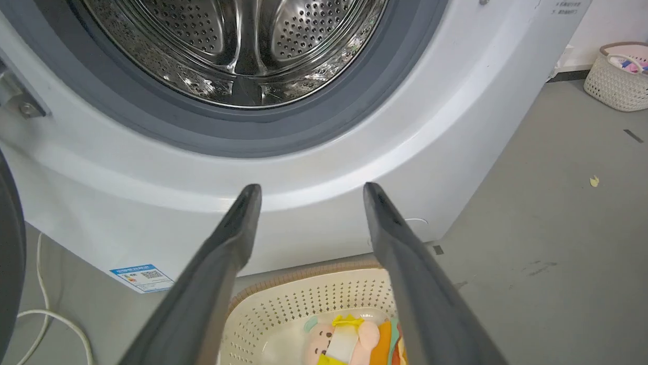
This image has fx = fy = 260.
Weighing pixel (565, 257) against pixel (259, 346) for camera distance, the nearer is pixel (259, 346).
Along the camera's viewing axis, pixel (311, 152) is 30.9cm out.
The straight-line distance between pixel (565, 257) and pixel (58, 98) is 84.1cm.
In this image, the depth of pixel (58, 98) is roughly 20.5cm.
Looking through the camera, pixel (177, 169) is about 28.8cm away.
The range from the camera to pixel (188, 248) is 37.7cm.
